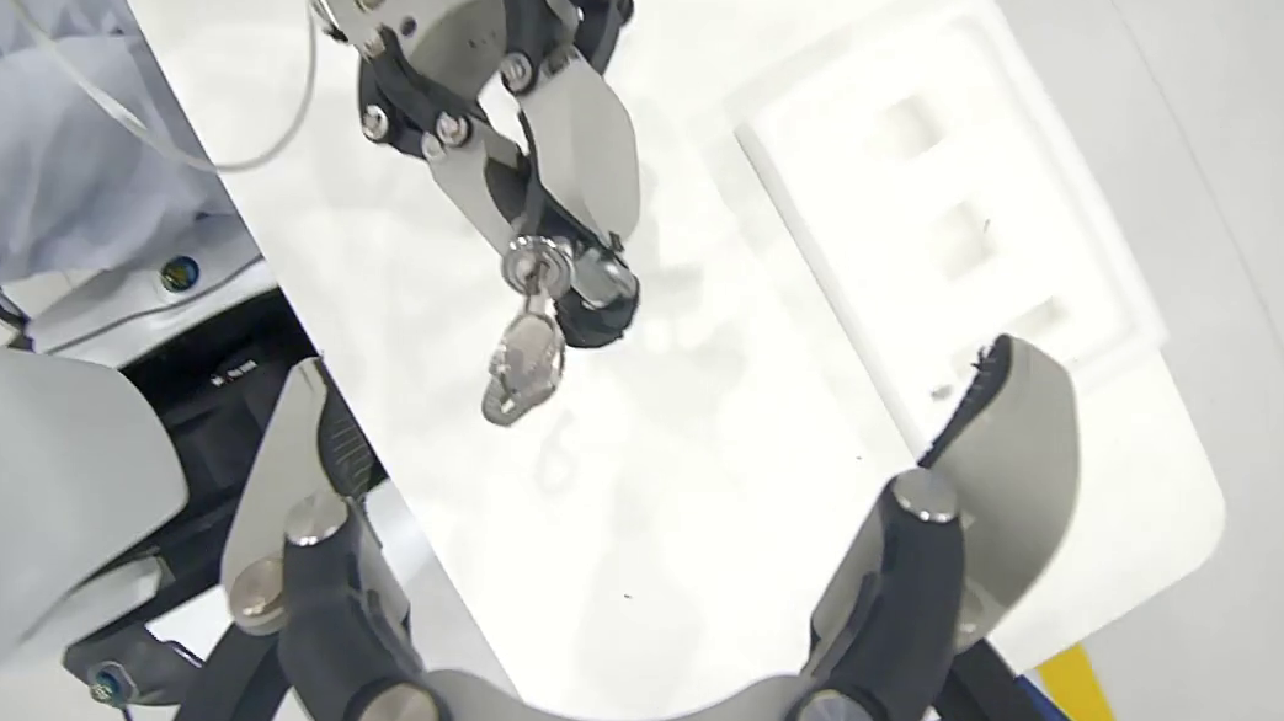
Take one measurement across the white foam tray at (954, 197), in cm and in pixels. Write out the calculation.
Real span ≈ 21.8 cm
Edge pixels: (826, 294), (1077, 152)
Span in pixels = √((1077 - 826)² + (294 - 152)²) = 288 px
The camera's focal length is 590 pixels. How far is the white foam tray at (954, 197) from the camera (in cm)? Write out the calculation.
Depth = focal length · real span / span in pixels = 590 · 21.8 / 288 = 44.7 cm
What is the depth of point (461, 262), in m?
0.468
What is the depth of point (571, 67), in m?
0.151
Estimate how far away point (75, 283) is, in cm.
80.9
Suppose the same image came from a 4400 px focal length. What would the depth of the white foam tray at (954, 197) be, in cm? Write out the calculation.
Depth = focal length · real span / span in pixels = 4400 · 21.8 / 288 = 333.1 cm
